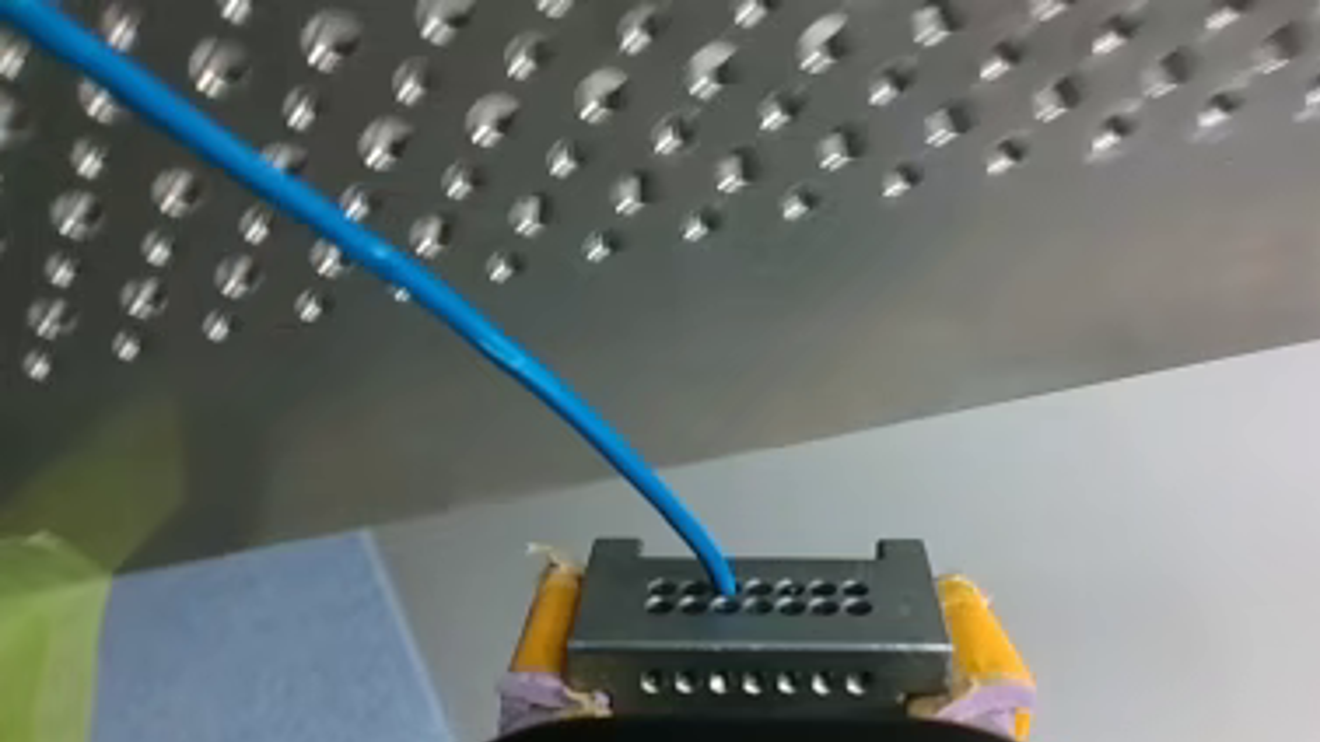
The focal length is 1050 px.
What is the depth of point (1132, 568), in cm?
47.2
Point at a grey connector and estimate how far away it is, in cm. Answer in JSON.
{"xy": [754, 663], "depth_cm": 11.1}
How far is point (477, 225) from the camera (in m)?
0.20
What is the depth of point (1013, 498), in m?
0.43
